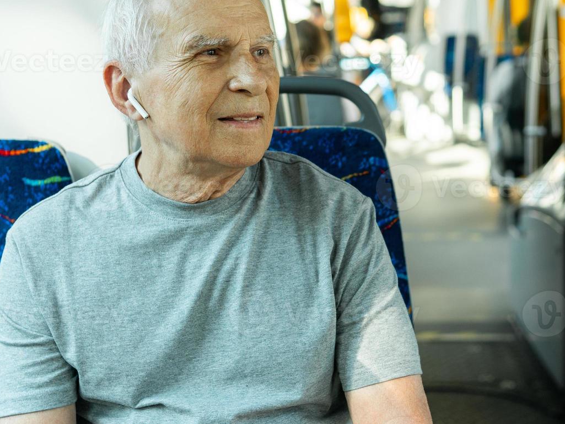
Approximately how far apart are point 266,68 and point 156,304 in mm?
383

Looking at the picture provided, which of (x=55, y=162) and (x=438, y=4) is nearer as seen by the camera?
(x=55, y=162)

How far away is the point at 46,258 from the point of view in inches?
46.6

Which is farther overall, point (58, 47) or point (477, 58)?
point (477, 58)

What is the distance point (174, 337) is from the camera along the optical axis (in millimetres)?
1154

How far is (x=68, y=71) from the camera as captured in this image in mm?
1637

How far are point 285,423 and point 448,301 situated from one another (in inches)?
110

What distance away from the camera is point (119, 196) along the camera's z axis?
4.06 feet

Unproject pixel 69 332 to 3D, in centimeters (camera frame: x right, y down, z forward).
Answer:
(-31, 18, 117)

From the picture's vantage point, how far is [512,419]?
2684mm

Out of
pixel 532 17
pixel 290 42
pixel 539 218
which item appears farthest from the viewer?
pixel 532 17

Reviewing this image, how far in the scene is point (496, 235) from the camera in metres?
5.11

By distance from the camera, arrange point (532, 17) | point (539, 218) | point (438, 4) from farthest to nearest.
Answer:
point (438, 4) > point (532, 17) > point (539, 218)

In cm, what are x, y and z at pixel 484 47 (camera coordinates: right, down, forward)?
(212, -173, 834)

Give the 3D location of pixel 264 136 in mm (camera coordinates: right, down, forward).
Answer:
(-26, -110, 1163)

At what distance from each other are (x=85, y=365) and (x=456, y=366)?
2.21 meters

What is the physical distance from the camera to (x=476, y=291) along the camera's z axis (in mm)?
3994

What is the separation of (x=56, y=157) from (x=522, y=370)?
2.23m

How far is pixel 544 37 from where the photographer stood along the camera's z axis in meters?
5.95

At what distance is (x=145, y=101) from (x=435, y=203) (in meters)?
5.32

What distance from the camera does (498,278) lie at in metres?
4.19

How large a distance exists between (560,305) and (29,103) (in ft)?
6.42

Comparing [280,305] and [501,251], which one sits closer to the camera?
[280,305]
